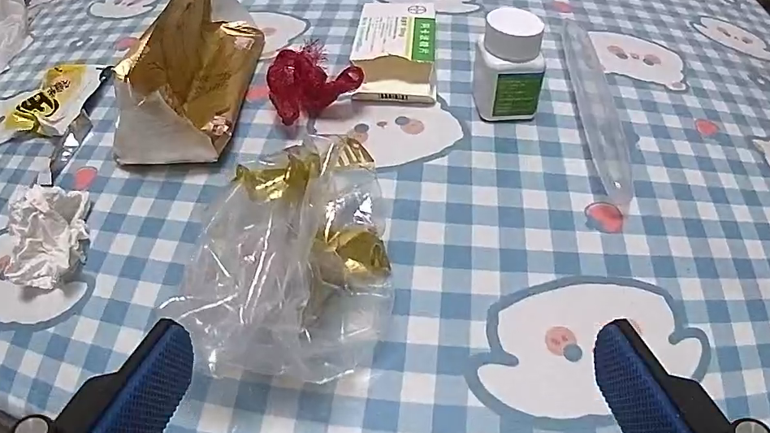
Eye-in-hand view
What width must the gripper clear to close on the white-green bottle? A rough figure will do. 45 millimetres
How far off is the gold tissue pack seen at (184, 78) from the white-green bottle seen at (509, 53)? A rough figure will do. 220 millimetres
